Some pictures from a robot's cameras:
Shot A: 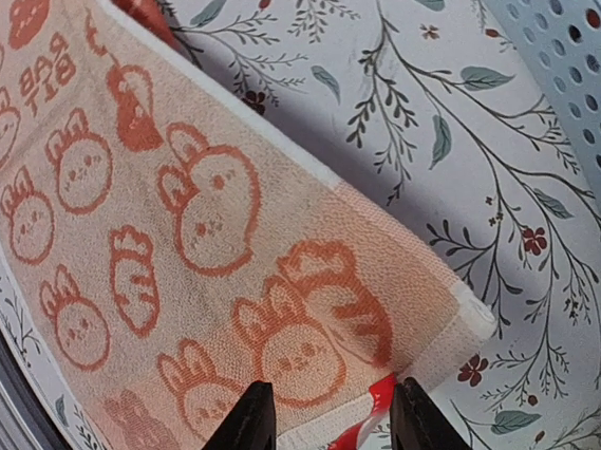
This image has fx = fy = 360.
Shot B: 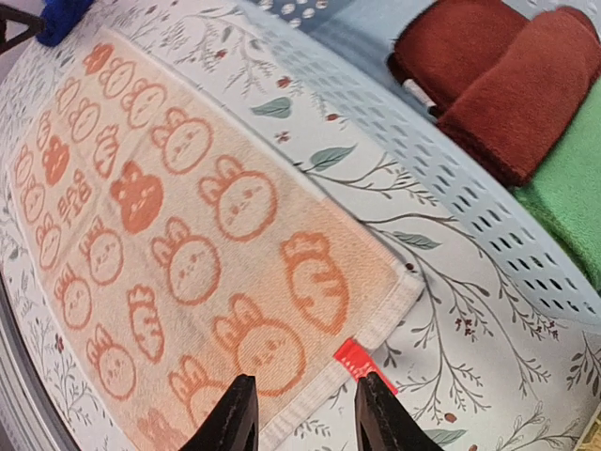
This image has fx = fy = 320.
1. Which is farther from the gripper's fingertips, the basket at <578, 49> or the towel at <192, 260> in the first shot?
The basket.
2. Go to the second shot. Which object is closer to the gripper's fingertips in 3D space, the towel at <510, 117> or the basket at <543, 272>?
The basket.
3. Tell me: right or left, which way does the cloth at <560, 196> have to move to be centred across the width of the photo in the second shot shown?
Left.
